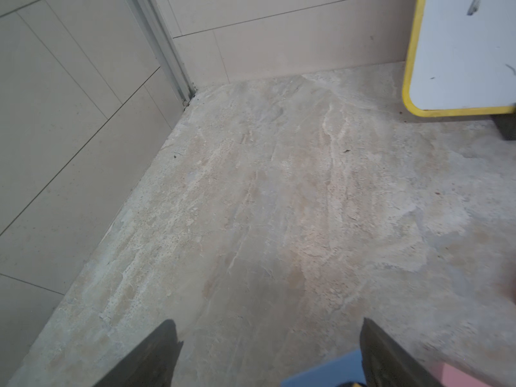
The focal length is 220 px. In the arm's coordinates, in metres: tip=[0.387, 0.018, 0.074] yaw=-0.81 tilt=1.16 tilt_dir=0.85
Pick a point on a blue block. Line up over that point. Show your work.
Blue block: at (339, 371)
Where the gripper would land: (289, 348)
Offset right in the picture ≈ 0.029 m
Offset up in the picture ≈ -0.013 m
Picture right, in the arm's axes = (cos(yaw), sin(yaw)) = (cos(-0.81), sin(-0.81)) = (0.689, -0.724)
Picture up, in the arm's axes = (-sin(yaw), cos(yaw)) = (0.724, 0.689)
Move = offset right × picture right + offset up × picture up = 0.029 × (0.689, -0.724) + (-0.013) × (0.724, 0.689) = (0.011, -0.030) m
Target = tip + move = (0.387, 0.018) + (0.011, -0.030) = (0.398, -0.012) m
Distance to move = √(0.011² + (-0.030)²) = 0.032 m
Lined up before moving (within 0.02 m)? 0.032 ≥ 0.02, so no
